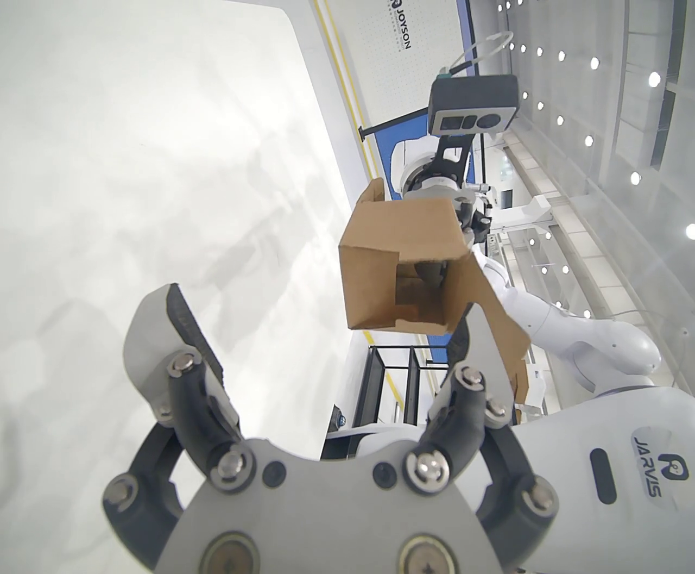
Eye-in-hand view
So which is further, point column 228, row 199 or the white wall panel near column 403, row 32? The white wall panel near column 403, row 32 is further.
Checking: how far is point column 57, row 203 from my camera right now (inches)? About 6.1 inches from the camera.
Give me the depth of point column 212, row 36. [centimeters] Looks like 27.7 centimeters.
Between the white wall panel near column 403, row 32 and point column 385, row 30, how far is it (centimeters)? Just about 15.5 centimeters.
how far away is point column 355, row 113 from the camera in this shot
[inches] I'd say 102.1 inches.
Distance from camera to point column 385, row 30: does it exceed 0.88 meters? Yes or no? yes
